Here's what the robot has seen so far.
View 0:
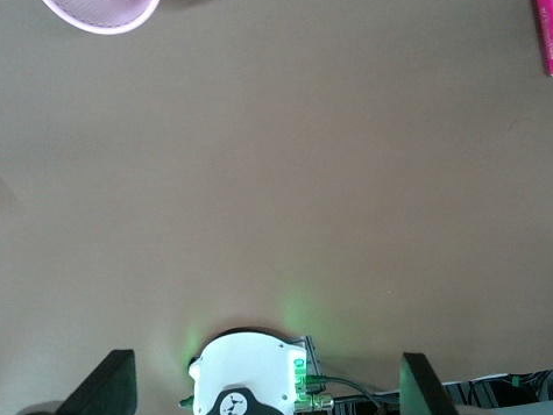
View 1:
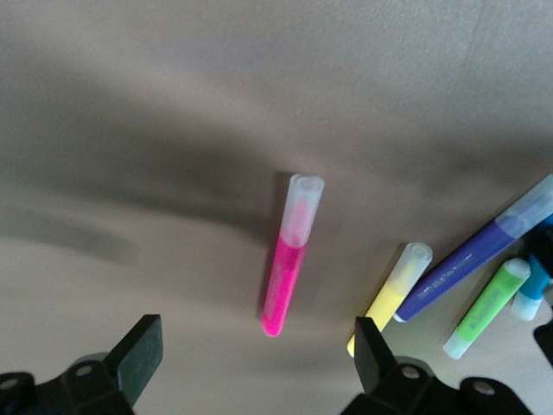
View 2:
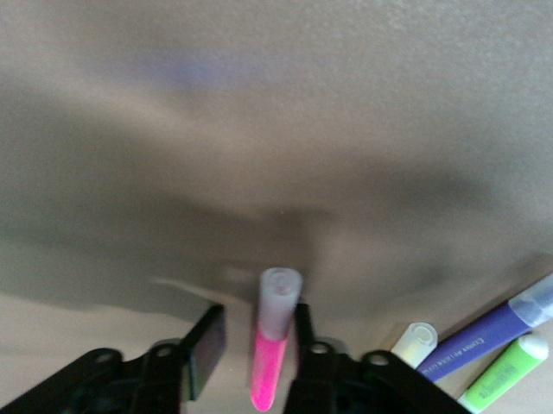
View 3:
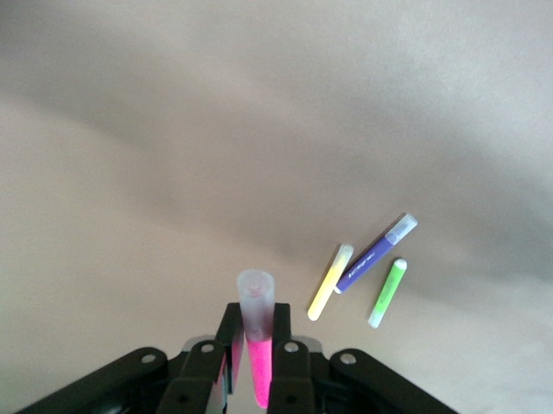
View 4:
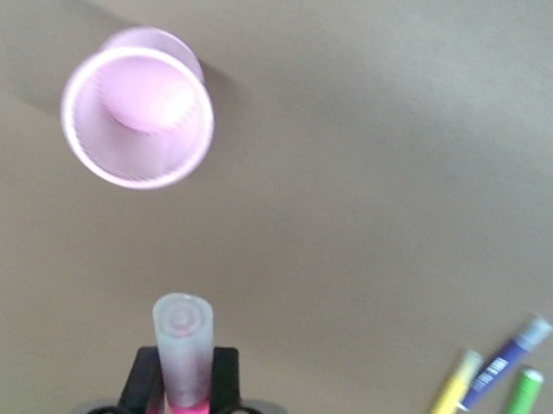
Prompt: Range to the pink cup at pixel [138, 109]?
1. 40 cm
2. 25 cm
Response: 1.

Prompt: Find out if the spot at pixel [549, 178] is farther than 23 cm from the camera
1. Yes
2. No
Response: 1.

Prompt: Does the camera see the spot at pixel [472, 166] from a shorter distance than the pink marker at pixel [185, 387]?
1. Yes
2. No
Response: 2.

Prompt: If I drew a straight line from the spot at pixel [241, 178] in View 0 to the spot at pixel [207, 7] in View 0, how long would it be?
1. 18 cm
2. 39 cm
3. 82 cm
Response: 1.

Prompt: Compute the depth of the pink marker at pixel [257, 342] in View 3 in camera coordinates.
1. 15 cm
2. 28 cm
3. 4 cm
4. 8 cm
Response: 1.

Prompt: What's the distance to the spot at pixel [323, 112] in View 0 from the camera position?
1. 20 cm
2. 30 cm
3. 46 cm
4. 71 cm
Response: 3.

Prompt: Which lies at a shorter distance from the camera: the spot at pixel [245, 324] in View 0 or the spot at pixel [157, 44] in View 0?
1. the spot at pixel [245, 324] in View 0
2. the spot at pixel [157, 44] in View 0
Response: 2.

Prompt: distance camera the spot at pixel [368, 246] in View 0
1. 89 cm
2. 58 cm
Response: 2.

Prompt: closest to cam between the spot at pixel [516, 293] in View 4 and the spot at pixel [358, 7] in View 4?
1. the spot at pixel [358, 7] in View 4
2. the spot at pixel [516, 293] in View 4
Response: 1.

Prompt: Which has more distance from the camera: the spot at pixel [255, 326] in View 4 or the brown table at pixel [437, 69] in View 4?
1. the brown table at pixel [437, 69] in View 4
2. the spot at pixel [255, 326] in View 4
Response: 2.

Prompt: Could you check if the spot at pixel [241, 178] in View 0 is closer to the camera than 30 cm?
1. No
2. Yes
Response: 1.

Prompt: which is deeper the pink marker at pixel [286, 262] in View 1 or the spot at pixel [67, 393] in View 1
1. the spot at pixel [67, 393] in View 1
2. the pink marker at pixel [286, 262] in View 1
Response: 2.

